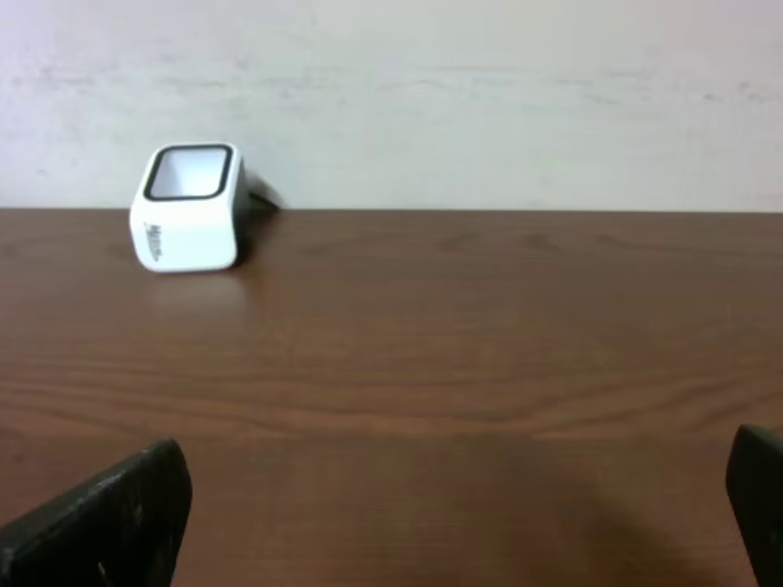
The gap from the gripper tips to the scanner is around 434 millimetres.
